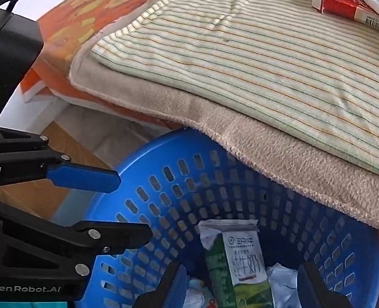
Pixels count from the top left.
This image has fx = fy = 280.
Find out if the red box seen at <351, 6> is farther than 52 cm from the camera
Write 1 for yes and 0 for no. 0
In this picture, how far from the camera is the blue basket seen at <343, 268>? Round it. 20 cm.
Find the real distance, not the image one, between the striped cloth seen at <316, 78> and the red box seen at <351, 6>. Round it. 11 cm.
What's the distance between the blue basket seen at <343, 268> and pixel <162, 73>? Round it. 23 cm.
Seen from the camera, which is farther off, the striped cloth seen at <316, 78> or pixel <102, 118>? Pixel <102, 118>.
